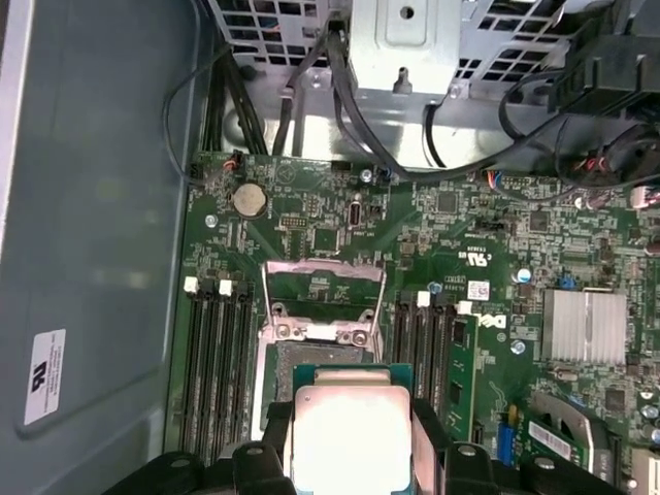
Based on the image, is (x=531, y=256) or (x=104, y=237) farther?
(x=531, y=256)

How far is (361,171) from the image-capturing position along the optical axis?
0.840 feet

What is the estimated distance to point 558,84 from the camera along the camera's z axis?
20.9cm

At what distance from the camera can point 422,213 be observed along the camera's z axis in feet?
0.838

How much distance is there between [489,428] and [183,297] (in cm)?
20.3

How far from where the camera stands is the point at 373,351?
24.7 centimetres

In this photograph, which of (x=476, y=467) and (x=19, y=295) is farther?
(x=19, y=295)

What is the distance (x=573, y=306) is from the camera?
0.239 metres

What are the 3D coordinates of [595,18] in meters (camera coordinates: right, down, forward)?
(0.128, -0.112, 0.194)

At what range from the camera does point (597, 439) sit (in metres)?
0.179

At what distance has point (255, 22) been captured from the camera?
0.224m

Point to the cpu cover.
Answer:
[325,267]

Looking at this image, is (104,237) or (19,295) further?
(104,237)

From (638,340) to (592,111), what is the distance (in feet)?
0.473

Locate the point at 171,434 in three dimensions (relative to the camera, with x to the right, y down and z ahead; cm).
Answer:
(-9.4, 11.0, 24.5)

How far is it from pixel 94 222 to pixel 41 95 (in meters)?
0.056

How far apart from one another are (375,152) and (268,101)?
105mm

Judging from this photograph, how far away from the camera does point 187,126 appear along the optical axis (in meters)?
0.251
